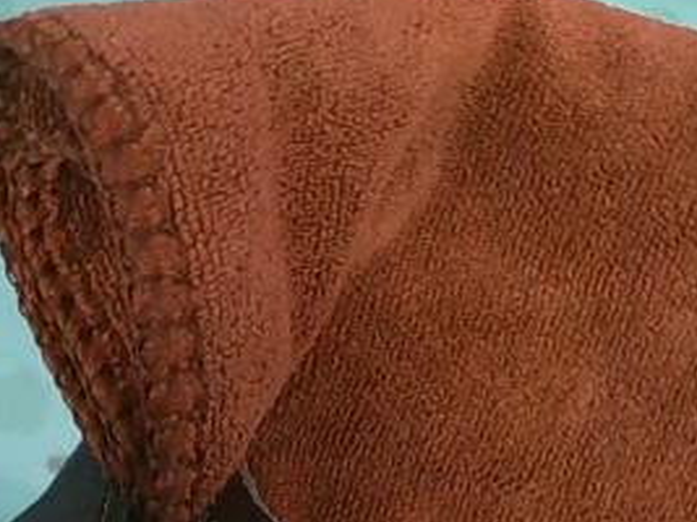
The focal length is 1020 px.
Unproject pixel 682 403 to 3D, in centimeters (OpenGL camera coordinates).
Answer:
(5.7, -2.5, -18.4)

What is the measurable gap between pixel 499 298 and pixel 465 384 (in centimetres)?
1.6

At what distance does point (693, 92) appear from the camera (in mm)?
186

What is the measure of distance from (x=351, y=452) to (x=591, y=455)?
4.1 cm

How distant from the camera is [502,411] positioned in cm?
17.9

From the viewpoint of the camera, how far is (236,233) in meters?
0.107

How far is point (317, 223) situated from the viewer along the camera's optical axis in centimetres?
12.3

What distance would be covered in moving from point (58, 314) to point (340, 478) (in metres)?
0.078

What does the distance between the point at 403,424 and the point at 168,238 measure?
0.088 metres

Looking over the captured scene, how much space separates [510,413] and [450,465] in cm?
1.4

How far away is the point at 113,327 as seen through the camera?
0.349 ft

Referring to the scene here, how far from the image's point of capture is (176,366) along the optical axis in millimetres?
100

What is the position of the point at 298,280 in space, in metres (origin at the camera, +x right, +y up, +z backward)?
(-0.006, -0.002, -0.121)

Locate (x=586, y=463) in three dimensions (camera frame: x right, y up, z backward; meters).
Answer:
(0.040, -0.035, -0.180)

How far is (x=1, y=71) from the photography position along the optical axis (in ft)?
0.352

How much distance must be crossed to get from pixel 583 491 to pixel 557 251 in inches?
1.63

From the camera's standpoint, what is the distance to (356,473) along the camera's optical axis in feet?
0.572

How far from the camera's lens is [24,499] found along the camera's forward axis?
10.94 inches
